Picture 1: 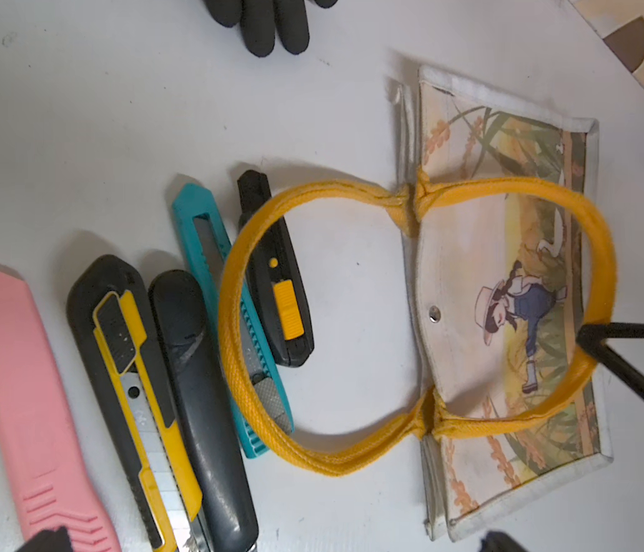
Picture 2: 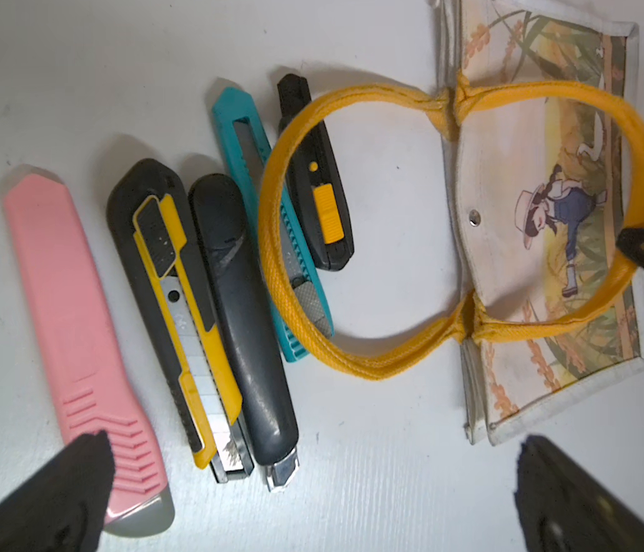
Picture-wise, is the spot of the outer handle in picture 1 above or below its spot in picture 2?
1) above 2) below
2
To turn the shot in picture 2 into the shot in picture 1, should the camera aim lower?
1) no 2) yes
1
